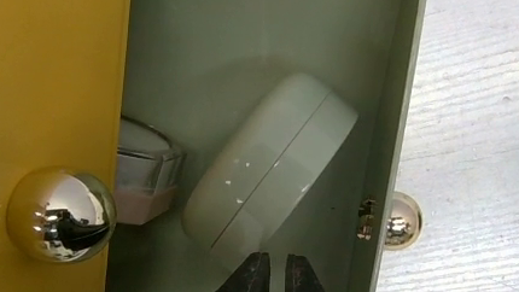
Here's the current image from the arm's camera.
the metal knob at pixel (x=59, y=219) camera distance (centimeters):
10
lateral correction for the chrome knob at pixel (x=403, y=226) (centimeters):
right 5
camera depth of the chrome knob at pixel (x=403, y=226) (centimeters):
18
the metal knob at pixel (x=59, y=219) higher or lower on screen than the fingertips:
higher
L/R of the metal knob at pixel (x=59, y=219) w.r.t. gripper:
left
